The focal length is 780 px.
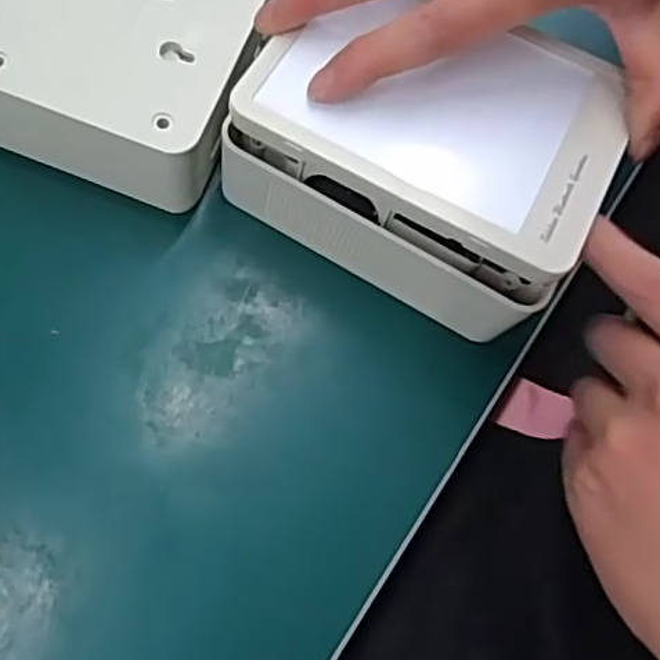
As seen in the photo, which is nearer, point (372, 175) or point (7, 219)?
point (372, 175)

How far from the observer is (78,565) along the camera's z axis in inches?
11.57

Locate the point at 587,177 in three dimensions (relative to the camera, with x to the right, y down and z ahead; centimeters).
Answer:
(9.2, -5.6, 29.2)

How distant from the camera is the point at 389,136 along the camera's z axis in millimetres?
300

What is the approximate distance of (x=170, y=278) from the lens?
0.327 metres

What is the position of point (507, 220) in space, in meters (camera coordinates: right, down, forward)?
(0.066, -0.042, 0.302)

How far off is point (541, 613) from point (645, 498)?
0.617 ft

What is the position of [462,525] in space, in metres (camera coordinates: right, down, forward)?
(0.067, 0.099, 0.427)

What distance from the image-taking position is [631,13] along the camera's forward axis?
10.96 inches

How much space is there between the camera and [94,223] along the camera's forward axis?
1.074 ft

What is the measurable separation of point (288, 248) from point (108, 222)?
0.080 meters

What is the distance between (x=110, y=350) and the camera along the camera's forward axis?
316 mm

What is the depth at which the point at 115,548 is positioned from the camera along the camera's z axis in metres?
0.300

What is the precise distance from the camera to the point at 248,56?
0.303 meters

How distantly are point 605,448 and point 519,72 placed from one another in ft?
0.478

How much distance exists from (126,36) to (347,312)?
14.7 centimetres

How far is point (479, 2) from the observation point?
26.1cm

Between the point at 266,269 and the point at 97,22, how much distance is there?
12.5 centimetres
